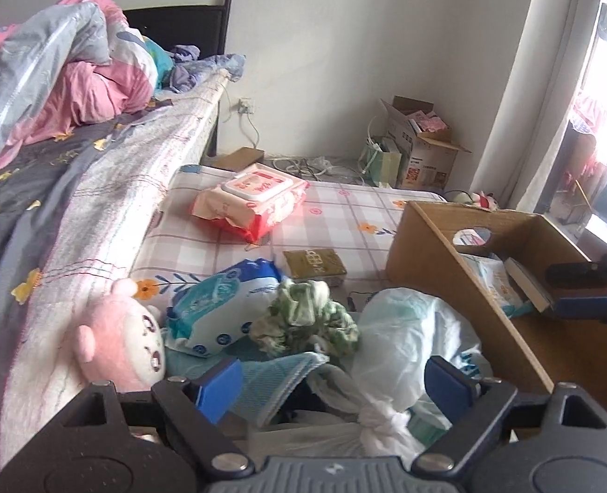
Is the cardboard box @ (506,288) further back in the scene than the bags @ (404,331)?

Yep.

From where this photo was taken, how far away is pixel (438,378)?

11.0 cm.

Report the depth value at pixel (588,83).

169.2 cm.

From where this photo was taken, how far away is the plush toy @ (120,331)?

23.0 cm.

